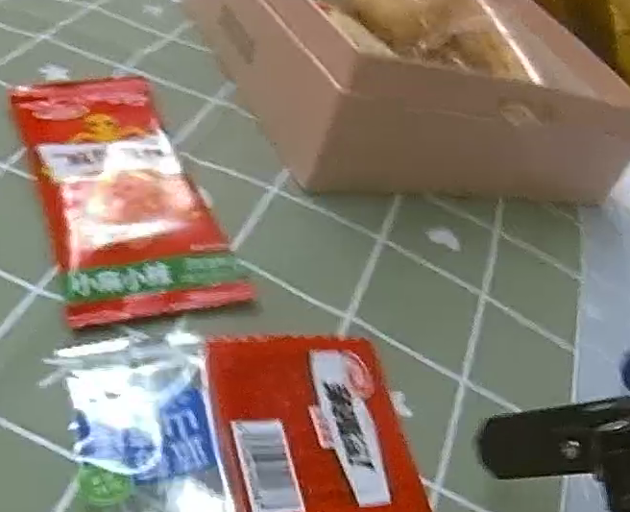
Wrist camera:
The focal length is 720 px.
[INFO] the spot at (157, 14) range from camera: 0.40 meters
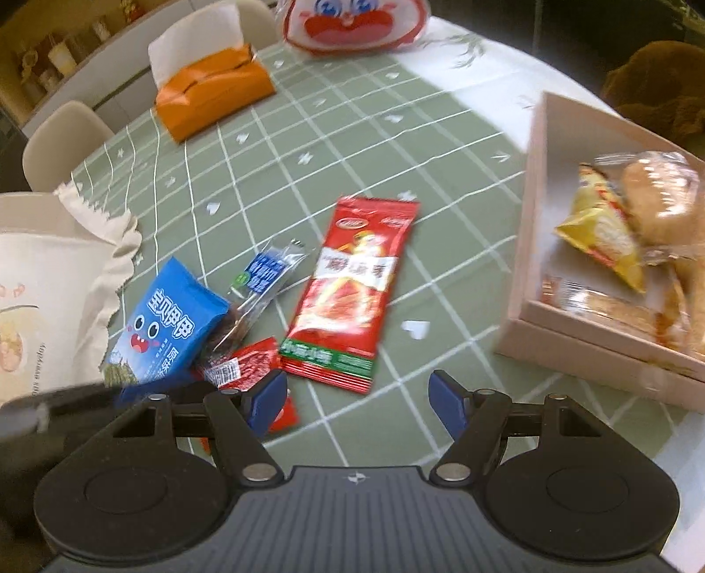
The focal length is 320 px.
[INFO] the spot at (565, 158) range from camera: 0.22 meters
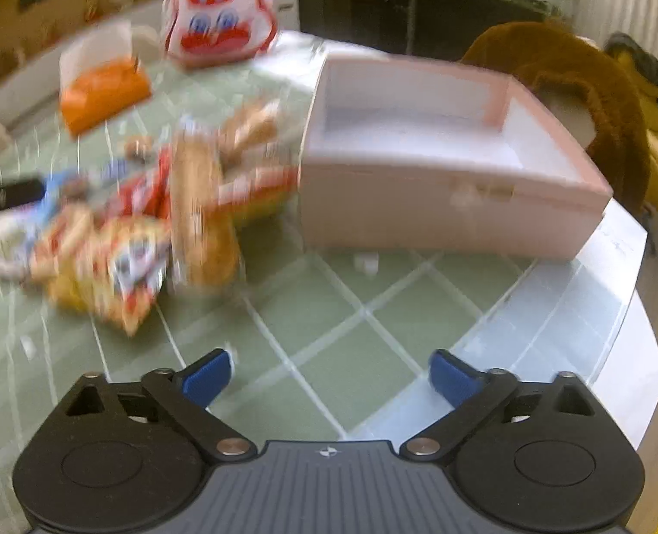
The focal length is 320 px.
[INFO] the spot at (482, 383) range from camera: 0.09 meters
